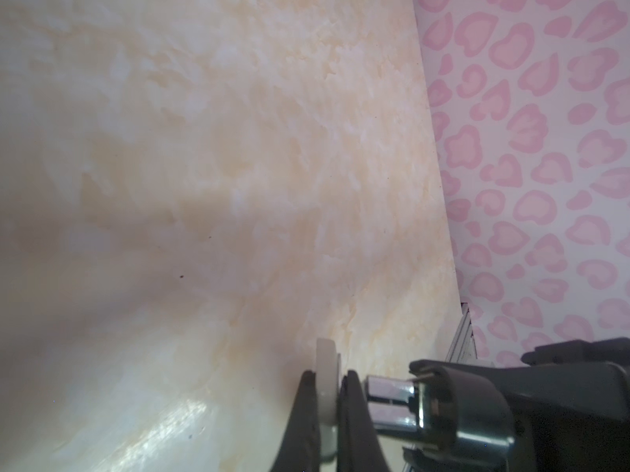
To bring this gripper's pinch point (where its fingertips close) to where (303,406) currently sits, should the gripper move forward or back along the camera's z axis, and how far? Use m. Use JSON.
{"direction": "back", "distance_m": 0.019}

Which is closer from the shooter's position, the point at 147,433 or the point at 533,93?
the point at 147,433

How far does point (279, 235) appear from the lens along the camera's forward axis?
0.656ft

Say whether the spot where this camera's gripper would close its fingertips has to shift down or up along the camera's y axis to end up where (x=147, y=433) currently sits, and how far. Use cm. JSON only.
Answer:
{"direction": "down", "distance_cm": 3.6}

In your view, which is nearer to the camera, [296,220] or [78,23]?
[78,23]

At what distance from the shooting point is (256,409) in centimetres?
17.0

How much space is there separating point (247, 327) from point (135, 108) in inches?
5.05

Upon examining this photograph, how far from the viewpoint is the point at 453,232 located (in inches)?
25.08

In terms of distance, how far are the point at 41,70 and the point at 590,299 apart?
2.603 ft

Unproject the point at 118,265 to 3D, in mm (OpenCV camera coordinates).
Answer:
(-89, 13, 125)

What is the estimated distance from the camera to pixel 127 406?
0.123m

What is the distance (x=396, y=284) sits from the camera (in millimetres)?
343

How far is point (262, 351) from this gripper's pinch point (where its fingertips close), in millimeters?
95

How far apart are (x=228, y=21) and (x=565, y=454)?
300mm

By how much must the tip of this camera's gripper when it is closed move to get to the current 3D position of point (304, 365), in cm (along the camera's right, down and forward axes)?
(-1.1, 4.4, 11.2)

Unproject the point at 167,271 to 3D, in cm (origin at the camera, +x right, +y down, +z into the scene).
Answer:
(-7.6, 1.7, 14.0)

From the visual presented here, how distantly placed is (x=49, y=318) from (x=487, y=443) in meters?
0.164

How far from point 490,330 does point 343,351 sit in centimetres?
57.9

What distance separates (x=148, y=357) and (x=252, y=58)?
0.191 metres

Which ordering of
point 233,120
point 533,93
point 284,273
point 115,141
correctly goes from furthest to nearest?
point 533,93 > point 284,273 > point 233,120 > point 115,141

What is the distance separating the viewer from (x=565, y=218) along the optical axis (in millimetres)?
502

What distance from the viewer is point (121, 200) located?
129mm

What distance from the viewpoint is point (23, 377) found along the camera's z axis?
10.1 cm

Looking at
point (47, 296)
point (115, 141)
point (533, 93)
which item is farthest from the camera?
point (533, 93)

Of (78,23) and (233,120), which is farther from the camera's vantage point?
(233,120)

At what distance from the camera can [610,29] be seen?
414 millimetres

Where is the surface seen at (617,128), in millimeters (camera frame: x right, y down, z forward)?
(526, -174, 434)
